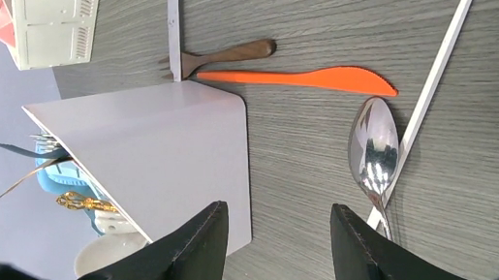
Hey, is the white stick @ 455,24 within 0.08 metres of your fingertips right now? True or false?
False.
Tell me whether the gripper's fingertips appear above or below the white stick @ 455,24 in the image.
Below.
